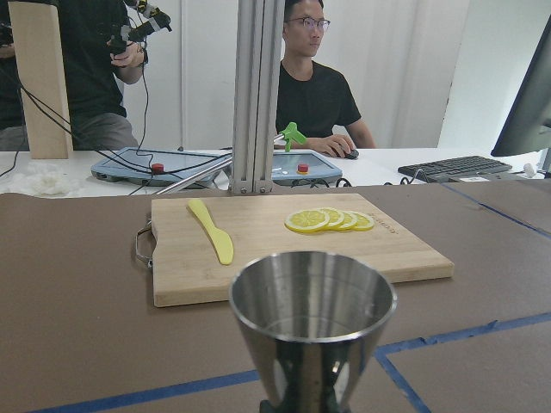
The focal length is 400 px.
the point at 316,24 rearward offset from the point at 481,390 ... 49.7 in
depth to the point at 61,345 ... 12.4 in
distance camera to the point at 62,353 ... 12.2 in
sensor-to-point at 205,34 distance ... 91.7 in
